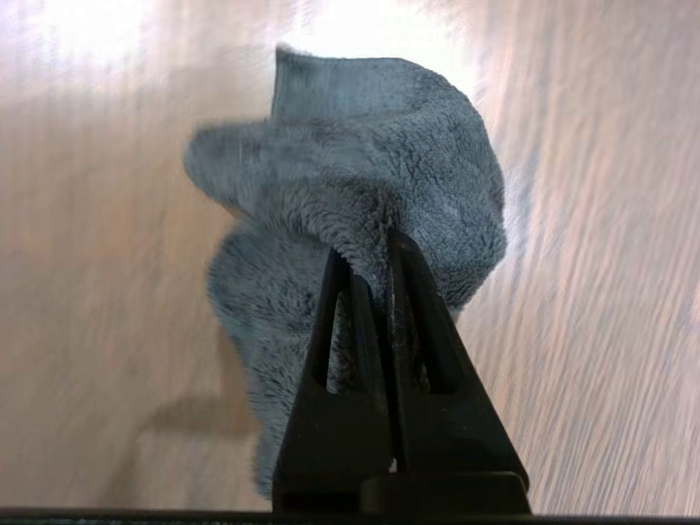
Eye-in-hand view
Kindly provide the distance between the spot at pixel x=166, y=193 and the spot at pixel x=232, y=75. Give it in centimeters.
7.0 cm
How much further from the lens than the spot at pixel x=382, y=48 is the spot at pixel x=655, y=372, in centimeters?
4.9 cm
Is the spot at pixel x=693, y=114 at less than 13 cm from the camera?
no
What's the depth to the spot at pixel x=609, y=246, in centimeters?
26.9 cm
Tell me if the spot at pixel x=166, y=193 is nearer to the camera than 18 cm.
no
